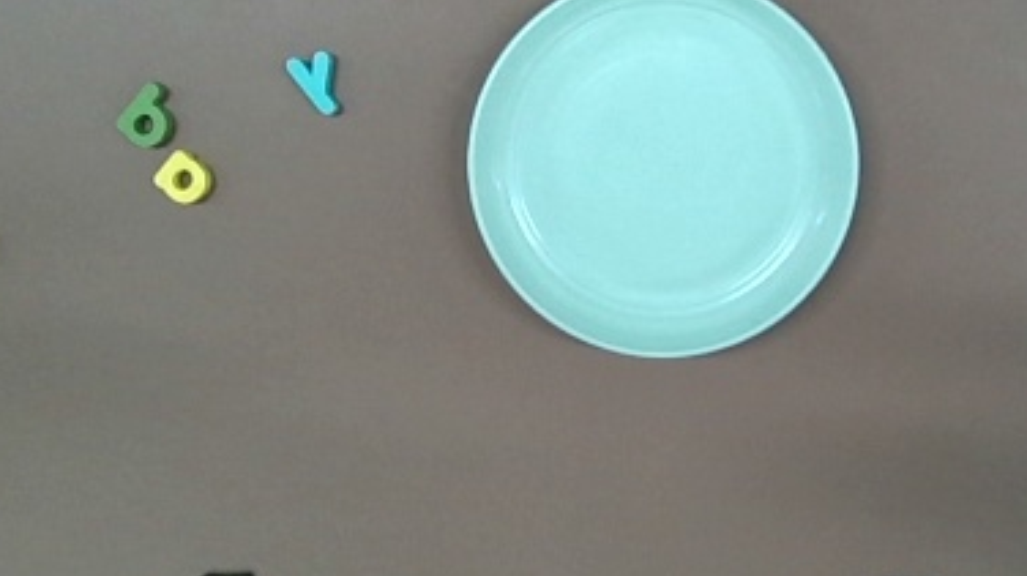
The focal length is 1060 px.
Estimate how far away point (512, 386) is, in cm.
58.7
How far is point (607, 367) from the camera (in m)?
0.584
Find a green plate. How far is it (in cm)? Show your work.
Position in the image: (665, 159)
Edges: (465, 165), (859, 165)
Apparent size = 859 - 465 = 394 px
True size: about 20.1 cm
Distance = focal length * true size / apparent size = 1060 * 20.1 / 394 = 54.1 cm
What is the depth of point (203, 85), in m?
0.566
